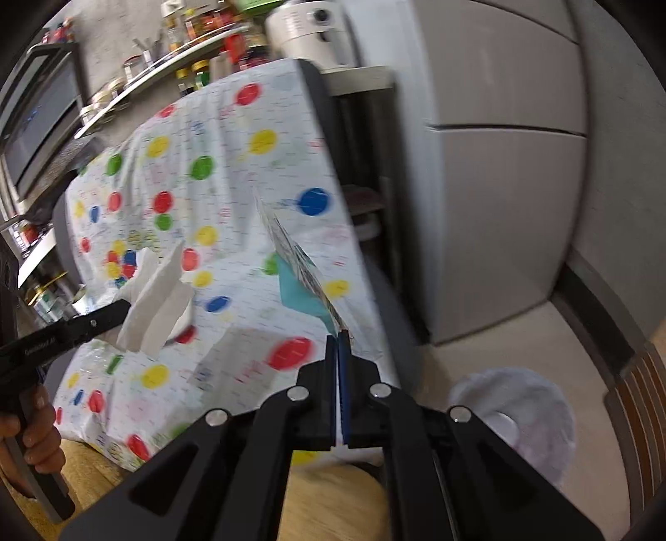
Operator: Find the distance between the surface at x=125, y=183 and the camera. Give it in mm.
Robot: I'd estimate 366 millimetres.
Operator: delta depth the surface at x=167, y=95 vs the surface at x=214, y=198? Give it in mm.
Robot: Just about 201 millimetres.
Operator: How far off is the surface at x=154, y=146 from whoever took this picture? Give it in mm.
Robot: The depth is 358 millimetres.
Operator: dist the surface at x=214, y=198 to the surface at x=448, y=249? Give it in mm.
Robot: Close to 471 millimetres.
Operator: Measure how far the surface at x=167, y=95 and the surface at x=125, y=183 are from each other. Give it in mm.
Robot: It's about 567 millimetres.
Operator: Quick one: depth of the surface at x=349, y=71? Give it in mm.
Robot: 377 millimetres from the camera.
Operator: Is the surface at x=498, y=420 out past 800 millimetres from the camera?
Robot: nope
